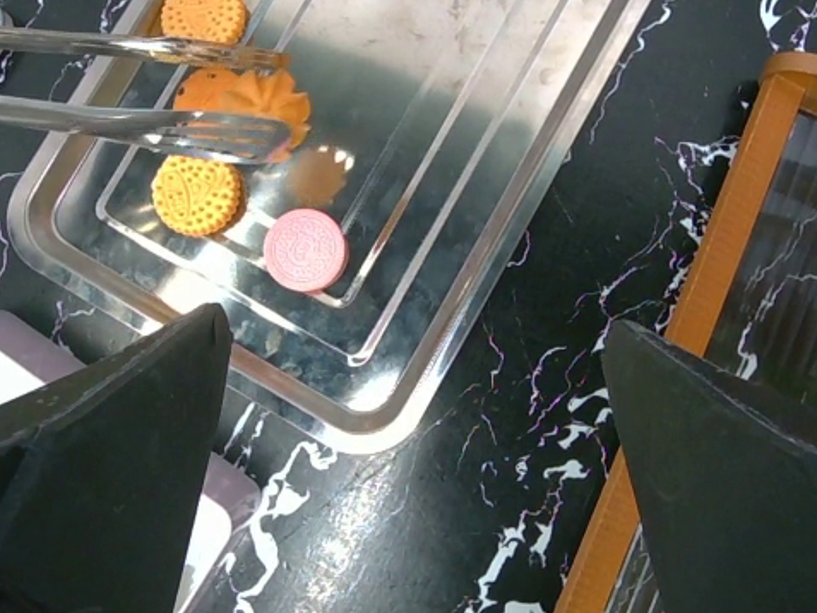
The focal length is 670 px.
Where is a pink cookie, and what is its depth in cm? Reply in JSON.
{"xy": [307, 250], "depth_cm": 36.3}
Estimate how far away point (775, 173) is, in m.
0.359
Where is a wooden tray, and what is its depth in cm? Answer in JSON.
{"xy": [727, 240], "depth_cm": 34.1}
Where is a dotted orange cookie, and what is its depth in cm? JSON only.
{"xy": [204, 11], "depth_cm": 37.6}
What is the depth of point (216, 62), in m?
0.376
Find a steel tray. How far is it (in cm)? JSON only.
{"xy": [511, 88], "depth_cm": 37.6}
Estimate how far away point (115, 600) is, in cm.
9.7
